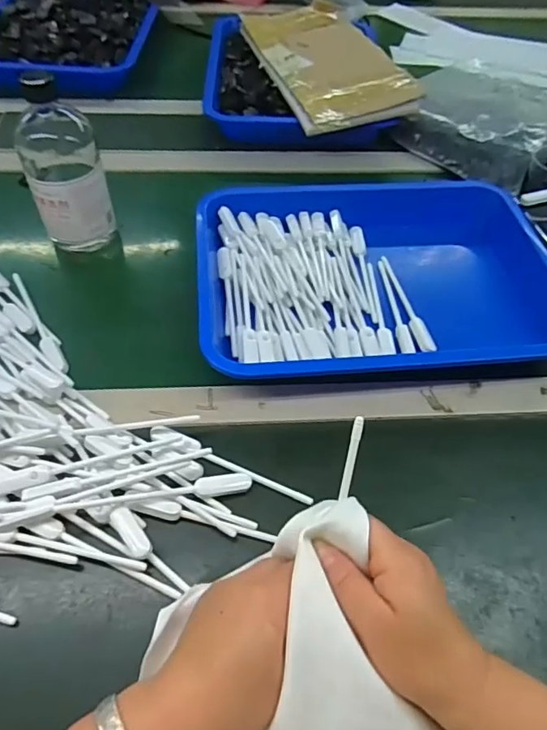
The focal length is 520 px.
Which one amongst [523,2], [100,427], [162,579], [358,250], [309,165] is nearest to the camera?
[162,579]

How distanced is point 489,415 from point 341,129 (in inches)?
16.12

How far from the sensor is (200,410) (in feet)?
1.475

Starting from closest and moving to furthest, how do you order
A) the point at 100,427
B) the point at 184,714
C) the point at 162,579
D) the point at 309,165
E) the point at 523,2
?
the point at 184,714 → the point at 162,579 → the point at 100,427 → the point at 309,165 → the point at 523,2

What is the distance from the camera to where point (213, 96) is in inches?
28.16

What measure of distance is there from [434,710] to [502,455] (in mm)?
226

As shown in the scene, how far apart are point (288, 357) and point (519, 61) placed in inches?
33.90

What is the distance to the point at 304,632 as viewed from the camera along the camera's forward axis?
0.900 feet

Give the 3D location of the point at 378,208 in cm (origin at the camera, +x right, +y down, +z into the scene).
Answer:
(13.8, -20.7, 68.2)

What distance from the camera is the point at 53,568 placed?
36.9cm

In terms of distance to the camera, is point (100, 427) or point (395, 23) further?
point (395, 23)

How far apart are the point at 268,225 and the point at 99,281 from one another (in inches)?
8.50

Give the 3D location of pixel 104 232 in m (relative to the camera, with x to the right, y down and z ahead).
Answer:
(-0.188, -0.147, 0.574)

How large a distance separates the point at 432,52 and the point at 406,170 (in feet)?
1.299

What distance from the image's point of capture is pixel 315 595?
0.288m

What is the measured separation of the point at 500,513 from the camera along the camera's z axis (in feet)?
1.333

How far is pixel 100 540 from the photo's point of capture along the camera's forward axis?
37.5 cm

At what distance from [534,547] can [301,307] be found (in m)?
0.287

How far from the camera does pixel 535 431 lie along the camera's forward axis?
456 mm

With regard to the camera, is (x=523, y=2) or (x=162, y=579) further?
(x=523, y=2)

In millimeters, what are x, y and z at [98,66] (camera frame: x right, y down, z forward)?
(-268, -457, 795)

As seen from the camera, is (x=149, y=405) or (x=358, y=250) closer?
(x=149, y=405)

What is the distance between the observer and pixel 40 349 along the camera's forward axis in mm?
479
